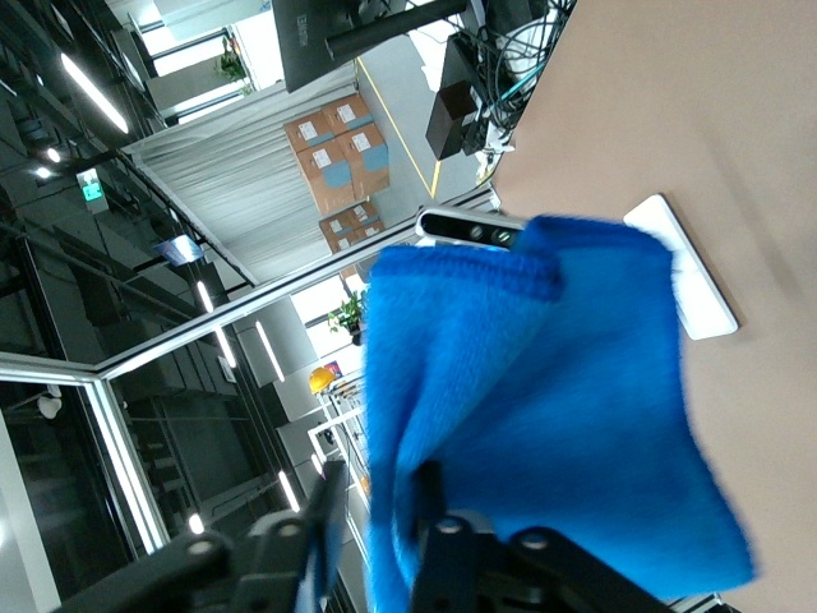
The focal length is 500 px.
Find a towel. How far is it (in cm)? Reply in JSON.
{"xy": [524, 367], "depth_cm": 15.7}
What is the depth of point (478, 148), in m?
1.234
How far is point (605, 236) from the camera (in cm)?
15.9
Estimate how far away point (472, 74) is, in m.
1.074
